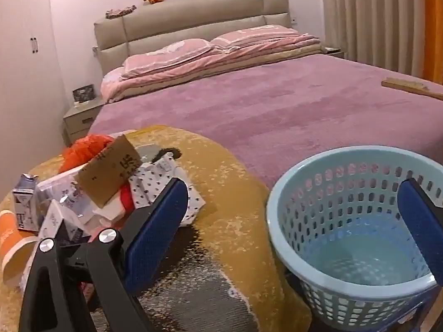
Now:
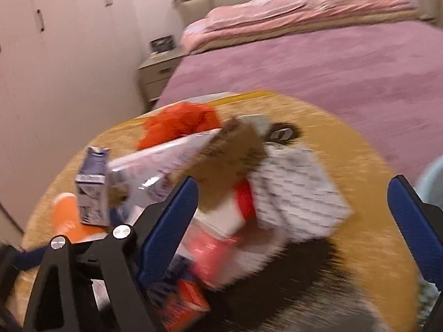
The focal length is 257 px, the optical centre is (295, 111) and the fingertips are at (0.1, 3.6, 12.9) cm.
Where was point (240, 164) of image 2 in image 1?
[121, 167]
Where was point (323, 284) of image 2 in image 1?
[188, 259]
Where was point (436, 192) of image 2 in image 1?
[302, 192]
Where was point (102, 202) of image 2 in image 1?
[32, 211]
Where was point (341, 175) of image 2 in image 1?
[206, 181]
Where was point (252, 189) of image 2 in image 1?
[132, 188]
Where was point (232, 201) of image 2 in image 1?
[118, 197]
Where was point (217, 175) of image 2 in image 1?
[104, 175]
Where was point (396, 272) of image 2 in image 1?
[244, 247]
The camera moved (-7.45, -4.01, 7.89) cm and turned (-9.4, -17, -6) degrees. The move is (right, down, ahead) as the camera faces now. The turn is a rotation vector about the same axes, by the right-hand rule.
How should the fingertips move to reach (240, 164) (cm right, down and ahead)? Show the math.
In image 1: (121, 167)
Lens distortion: too large to triangulate
Depth by eye ~ 20.1 cm
Right of the camera ~ -4.5 cm
Down from the camera ~ 4.2 cm
From the fingertips = (right, down, depth) - fingertips = (-4.5, 4.2, 20.1) - (0.1, 3.6, 12.9) = (-4.6, 0.6, 7.2) cm
Between the fingers? no
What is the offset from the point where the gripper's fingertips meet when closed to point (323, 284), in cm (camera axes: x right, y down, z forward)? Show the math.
In image 1: (188, 259)
Lens distortion: large, but it has little effect on this depth
Corrected for the turn = (188, 259) rotated by (9.4, 17, 6) degrees = (264, 192)
Disparity in y = 192 - 284 = -92 px
Pixels from centre = 192 - 111 = 81 px
Depth = (focal length * move down - pixels from centre * move ahead) / disparity = (257 * (-4.01) - 81 * 7.89) / (-92) = (-1030.57 - 639.09) / (-92) = -1669.66 / (-92) = 18.1 cm
Right of the camera ~ 2.4 cm
Down from the camera ~ 14.6 cm
From the fingertips = (right, down, depth) - fingertips = (2.4, 14.6, 18.1) - (0.1, 3.6, 12.9) = (2.3, 11.0, 5.2) cm
Between the fingers? no
